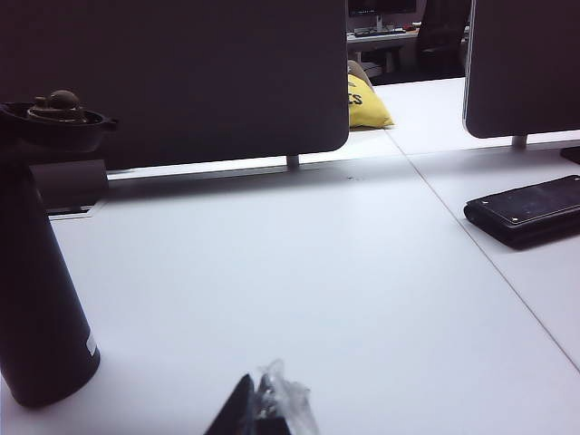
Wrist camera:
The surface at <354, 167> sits 70.4cm from the camera.
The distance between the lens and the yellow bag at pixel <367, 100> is 92.7cm.
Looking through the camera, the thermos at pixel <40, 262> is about 27.7cm away.
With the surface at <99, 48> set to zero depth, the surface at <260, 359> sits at -30.9cm.
